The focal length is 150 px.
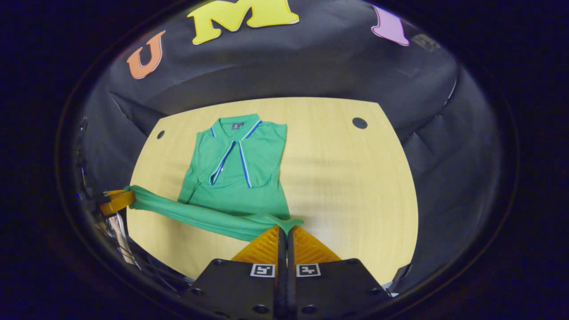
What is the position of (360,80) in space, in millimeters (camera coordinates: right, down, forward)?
(275, -350, 380)

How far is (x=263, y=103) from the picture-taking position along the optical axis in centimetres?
49.5

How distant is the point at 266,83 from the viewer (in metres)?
0.434

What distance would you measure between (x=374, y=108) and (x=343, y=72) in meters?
0.214

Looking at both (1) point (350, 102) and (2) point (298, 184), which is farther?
(1) point (350, 102)

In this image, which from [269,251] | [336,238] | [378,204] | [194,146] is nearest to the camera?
[269,251]

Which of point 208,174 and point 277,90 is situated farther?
point 277,90

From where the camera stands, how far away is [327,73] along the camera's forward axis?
14.87 inches

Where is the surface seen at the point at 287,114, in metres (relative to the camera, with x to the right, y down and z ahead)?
(0.007, -0.188, 0.452)

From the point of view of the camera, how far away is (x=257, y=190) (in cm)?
32.6

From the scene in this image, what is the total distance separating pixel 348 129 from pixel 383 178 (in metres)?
0.202

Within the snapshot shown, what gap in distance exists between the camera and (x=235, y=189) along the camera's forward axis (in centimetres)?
32.8

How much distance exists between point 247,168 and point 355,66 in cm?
51.3

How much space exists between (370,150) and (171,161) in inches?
25.99

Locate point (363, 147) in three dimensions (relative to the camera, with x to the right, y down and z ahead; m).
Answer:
(0.230, -0.056, 0.369)

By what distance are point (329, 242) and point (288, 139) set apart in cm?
32.2

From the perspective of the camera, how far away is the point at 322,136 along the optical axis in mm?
397

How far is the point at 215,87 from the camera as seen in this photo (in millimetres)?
425

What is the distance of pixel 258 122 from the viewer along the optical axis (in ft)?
1.407

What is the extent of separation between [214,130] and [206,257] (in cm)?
44.3

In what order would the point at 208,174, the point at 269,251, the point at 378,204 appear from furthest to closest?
1. the point at 208,174
2. the point at 378,204
3. the point at 269,251

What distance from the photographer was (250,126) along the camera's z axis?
42.2 centimetres
